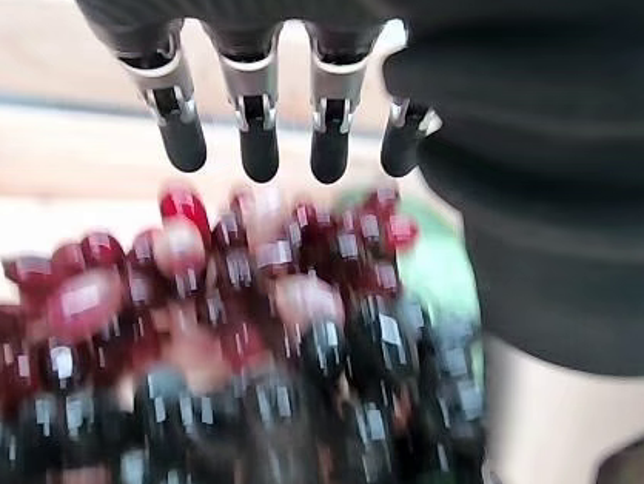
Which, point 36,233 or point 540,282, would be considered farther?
point 36,233

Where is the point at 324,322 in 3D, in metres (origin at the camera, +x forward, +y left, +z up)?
(0.167, -0.001, -0.028)

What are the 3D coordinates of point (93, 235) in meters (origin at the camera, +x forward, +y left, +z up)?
(0.212, 0.099, 0.002)

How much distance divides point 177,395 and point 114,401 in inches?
1.09

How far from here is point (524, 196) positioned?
0.059m

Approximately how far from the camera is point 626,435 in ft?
0.223

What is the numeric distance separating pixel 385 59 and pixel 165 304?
15.4cm

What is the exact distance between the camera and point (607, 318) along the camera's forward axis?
6.0 centimetres

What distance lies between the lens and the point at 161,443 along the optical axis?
0.467ft

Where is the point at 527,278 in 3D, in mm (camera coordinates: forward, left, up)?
(64, -27, -5)

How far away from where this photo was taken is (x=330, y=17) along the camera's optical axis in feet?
0.266

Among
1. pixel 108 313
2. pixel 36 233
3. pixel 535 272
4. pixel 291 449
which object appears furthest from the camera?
pixel 36 233

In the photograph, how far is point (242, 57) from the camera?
0.145m

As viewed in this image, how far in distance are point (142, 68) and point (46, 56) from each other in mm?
216

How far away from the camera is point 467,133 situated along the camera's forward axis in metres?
0.064

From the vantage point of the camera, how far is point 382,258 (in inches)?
9.19

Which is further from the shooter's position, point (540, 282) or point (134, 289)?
point (134, 289)

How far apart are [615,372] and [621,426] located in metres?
0.010

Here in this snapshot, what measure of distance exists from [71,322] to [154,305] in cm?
3.1

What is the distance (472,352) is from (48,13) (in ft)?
0.965

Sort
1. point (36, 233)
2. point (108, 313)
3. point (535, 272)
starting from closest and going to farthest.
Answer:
1. point (535, 272)
2. point (108, 313)
3. point (36, 233)

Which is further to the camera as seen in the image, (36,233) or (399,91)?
(36,233)

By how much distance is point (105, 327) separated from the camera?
7.33 inches
